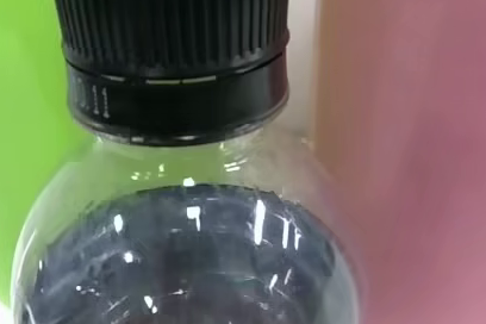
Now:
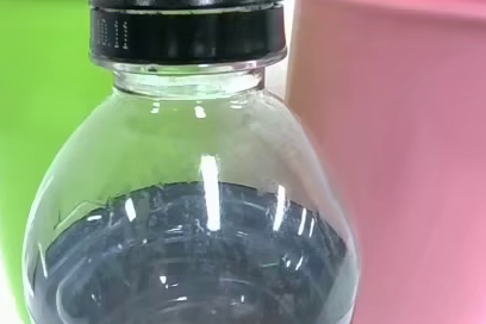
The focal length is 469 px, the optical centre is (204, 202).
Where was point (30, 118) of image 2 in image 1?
out of view
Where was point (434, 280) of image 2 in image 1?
out of view
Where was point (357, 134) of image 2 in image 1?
out of view
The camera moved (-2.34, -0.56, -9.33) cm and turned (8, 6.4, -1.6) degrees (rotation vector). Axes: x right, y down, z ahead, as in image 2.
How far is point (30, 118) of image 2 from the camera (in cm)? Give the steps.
Match in image 1: out of view, so can't triangulate
Depth by eye ~ 22.9 cm
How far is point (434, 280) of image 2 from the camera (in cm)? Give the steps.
Match in image 1: out of view, so can't triangulate
Depth by eye ~ 22.8 cm
